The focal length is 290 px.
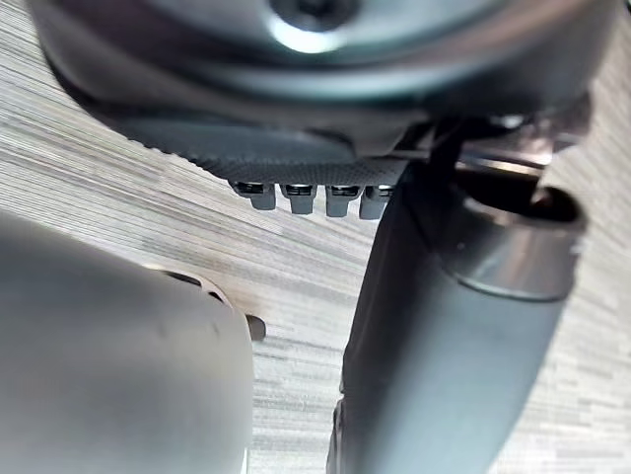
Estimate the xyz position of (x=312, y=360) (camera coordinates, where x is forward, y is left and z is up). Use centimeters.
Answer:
(59.1, 3.1, -21.5)

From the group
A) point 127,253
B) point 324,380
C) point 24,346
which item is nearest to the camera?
point 24,346

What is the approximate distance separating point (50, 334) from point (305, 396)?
54.8 centimetres

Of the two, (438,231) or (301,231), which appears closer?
(438,231)

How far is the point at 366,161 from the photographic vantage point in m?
0.06

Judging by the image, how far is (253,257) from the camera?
570 millimetres

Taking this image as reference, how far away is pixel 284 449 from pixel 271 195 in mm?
576

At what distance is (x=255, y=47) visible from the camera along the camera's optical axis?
45 mm

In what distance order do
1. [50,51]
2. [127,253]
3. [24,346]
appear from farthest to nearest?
[127,253] > [24,346] > [50,51]

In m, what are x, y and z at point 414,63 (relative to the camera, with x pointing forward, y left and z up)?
(0.045, -0.013, 0.029)

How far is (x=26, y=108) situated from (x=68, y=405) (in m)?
0.60

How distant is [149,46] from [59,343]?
104mm

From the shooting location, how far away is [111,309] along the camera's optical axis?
0.15 metres

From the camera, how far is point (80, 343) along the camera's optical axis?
0.12 metres

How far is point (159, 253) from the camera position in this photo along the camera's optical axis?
50.2 centimetres

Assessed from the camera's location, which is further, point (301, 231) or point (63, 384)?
point (301, 231)

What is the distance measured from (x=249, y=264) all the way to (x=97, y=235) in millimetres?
244

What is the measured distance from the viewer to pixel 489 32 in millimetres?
43

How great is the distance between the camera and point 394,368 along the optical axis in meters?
0.06

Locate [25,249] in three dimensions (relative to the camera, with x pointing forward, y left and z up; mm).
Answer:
(85, 89, 1)

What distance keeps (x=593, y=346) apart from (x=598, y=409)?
0.21m

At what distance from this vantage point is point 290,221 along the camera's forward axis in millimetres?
612
